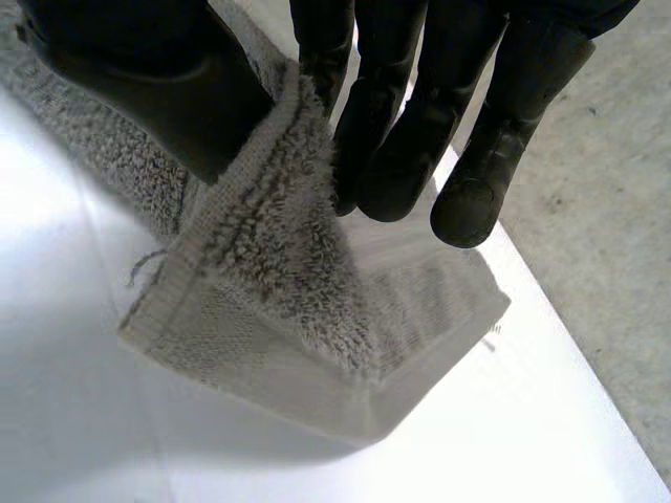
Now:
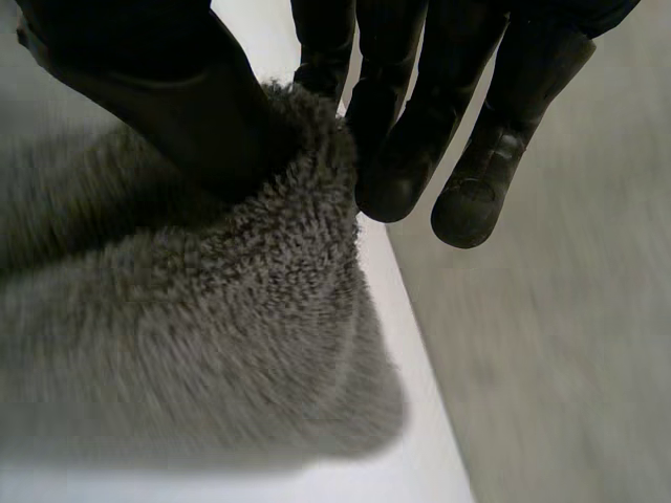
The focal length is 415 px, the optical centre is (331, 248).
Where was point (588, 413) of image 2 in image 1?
[670, 200]
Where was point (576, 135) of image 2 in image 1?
out of view
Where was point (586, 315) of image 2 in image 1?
[650, 99]
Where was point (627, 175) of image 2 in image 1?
out of view
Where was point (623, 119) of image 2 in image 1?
out of view
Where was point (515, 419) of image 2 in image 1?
[589, 231]
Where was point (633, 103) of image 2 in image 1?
out of view
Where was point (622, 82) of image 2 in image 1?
out of view
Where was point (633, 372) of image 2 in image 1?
out of view
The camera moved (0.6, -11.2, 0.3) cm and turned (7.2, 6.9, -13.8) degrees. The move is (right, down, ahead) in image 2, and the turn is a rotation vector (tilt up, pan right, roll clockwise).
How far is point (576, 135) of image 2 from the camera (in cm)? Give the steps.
Match in image 1: out of view, so can't triangulate
Depth by eye ≈ 57.4 cm
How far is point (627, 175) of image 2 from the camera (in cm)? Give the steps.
Match in image 1: out of view, so can't triangulate
Depth by eye ≈ 53.4 cm
